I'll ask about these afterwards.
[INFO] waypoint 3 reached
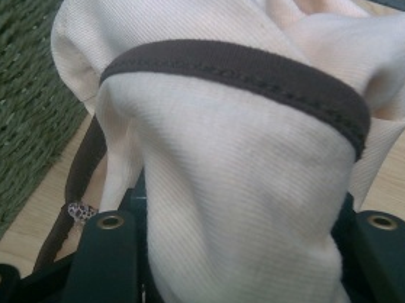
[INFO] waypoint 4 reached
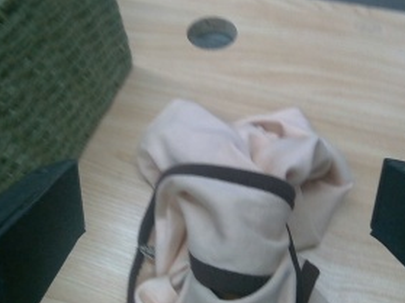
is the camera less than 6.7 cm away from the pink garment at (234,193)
No.

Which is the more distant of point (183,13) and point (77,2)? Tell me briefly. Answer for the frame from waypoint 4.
That would be point (183,13).

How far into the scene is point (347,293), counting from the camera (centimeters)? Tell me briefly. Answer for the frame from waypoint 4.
Estimated at 18.7 cm.

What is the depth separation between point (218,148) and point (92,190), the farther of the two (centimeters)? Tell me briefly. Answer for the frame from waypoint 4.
By about 6.4 cm.

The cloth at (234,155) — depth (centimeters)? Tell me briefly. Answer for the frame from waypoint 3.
Approximately 5.7 cm.

